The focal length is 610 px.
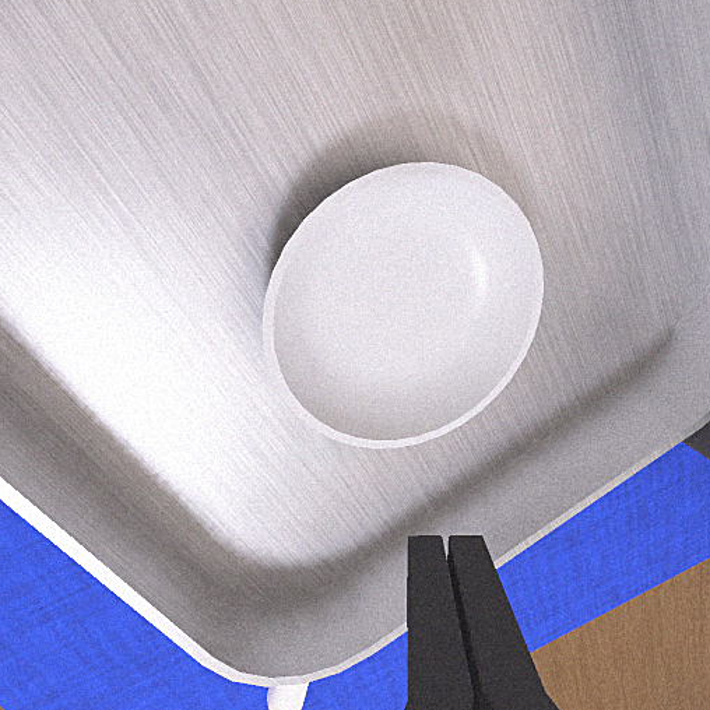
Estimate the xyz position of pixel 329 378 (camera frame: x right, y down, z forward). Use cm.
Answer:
(-0.8, 0.7, 19.1)

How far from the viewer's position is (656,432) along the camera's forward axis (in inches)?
8.57

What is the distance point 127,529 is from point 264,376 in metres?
0.06

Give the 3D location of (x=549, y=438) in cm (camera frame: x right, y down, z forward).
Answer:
(7.6, 3.2, 23.9)

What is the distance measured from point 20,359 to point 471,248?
0.14m

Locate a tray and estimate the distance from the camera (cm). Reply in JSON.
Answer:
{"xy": [186, 208], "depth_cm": 16.4}

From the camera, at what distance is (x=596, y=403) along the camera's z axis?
241 millimetres

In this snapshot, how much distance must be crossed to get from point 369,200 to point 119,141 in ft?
0.22

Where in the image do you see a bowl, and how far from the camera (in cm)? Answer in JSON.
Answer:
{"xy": [403, 305], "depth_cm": 19.2}

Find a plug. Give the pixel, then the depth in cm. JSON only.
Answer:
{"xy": [285, 700], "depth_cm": 24.0}

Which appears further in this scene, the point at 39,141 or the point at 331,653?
the point at 331,653

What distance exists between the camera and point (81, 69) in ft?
0.47

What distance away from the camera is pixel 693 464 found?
281 mm

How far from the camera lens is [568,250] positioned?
208 millimetres

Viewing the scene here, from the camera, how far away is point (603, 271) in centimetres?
21.6

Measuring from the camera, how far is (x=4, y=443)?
0.501ft

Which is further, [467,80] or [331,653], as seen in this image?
[331,653]

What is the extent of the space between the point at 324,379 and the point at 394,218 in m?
0.05

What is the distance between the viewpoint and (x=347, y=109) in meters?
0.17

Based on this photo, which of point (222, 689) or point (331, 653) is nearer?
point (331, 653)
